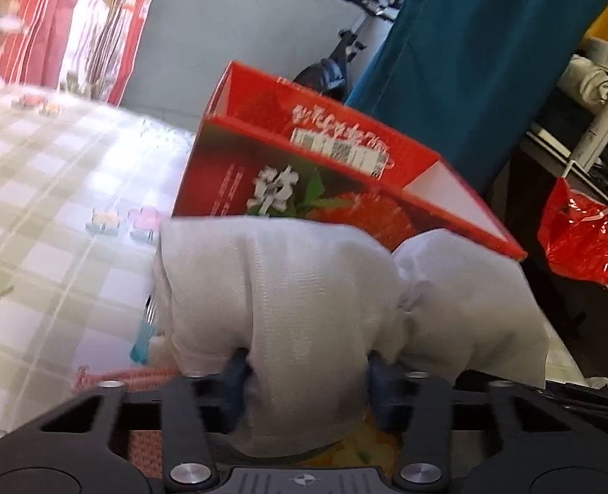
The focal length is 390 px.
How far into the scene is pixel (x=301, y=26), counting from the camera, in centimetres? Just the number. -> 183.1
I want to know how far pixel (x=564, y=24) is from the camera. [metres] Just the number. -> 0.432
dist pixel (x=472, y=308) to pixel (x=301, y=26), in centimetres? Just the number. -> 205.3
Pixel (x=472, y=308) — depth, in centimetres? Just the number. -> 15.9
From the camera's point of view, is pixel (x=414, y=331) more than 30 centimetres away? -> Nope.
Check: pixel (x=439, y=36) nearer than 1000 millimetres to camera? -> Yep.
